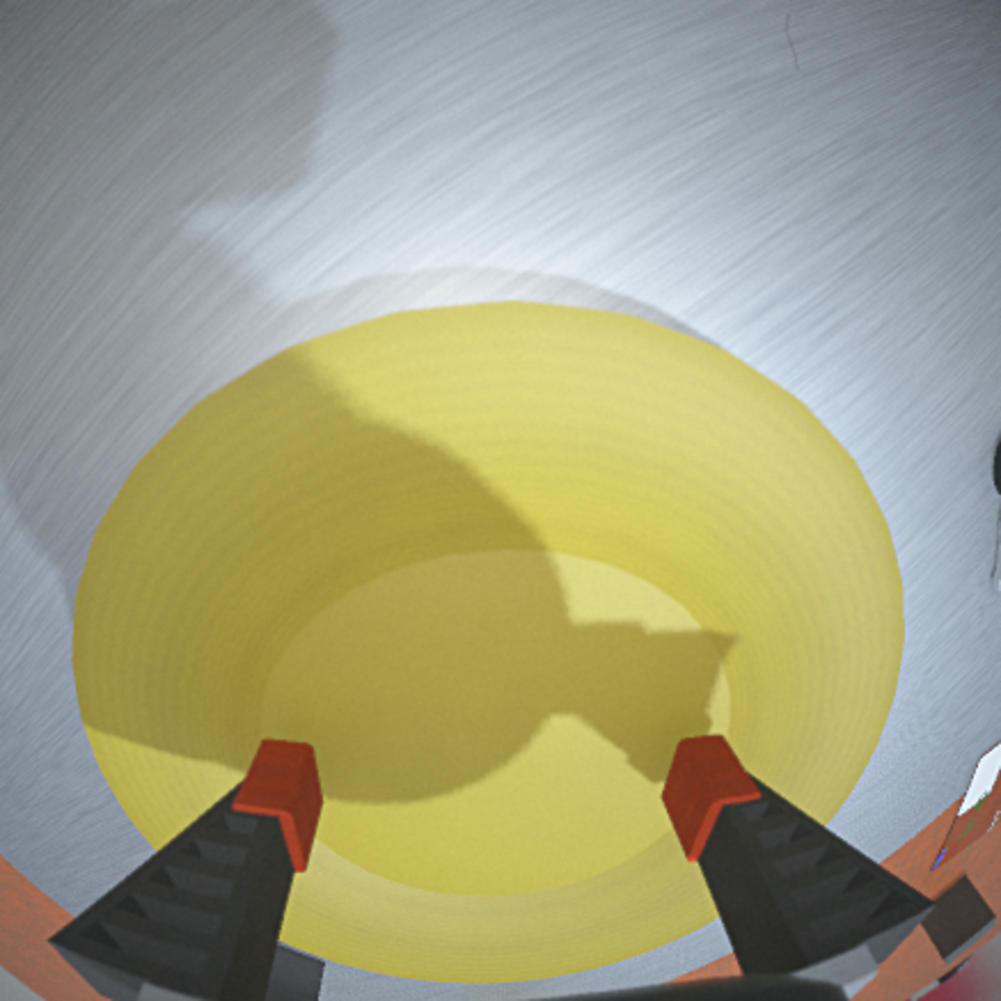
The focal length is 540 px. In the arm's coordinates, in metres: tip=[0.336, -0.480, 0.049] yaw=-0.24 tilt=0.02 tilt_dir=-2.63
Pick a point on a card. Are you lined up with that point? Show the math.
Card: at (992, 784)
Going straight down, the gripper lands at: (497, 767)
Error right in the picture ≈ 0.214 m
Error up in the picture ≈ -0.064 m
Picture right, in the arm's axes = (cos(yaw), sin(yaw)) = (cos(-0.24), sin(-0.24)) = (0.971, -0.238)
Picture up, in the arm's axes = (-sin(yaw), cos(yaw)) = (0.238, 0.971)
Move = error right * picture right + error up * picture up = 0.214 * (0.971, -0.238) + (-0.064) * (0.238, 0.971) = (0.193, -0.113) m
New position = tip + move = (0.336, -0.480) + (0.193, -0.113) = (0.529, -0.593) m
Length of the move = sqrt(0.193^2 + (-0.113)^2) = 0.224 m
Lined up (within 0.02 m)? 0.224 >= 0.02, so no
